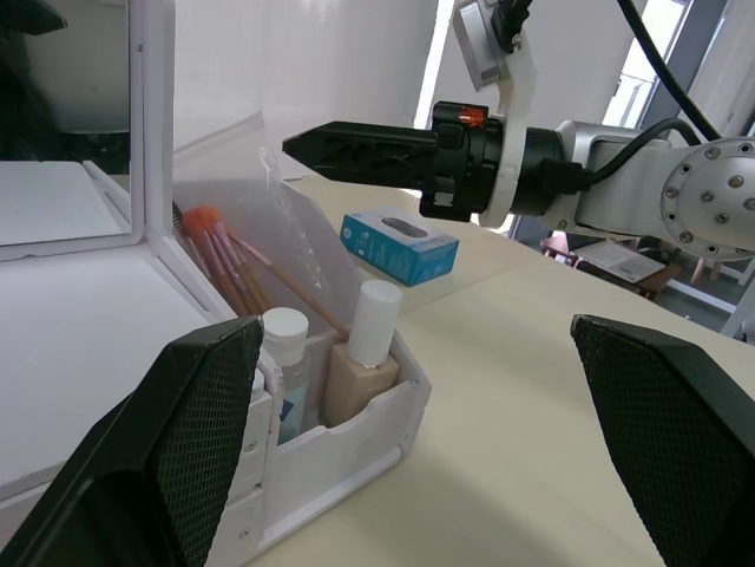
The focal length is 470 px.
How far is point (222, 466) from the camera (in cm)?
7.6
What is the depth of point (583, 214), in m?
0.256
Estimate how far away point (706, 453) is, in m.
0.062
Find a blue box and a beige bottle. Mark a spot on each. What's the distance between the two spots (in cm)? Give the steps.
Blue box: at (394, 241), depth ≈ 52.7 cm
Beige bottle: at (362, 372), depth ≈ 26.8 cm
Difference across the image ≈ 10.1 cm
Depth difference = 52.7 − 26.8 = 25.9 cm
Straight-line distance = √(difference across the image² + depth difference²) = √(10.1² + 25.9²) = 27.8 cm
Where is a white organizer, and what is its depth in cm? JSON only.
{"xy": [92, 306], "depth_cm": 20.2}
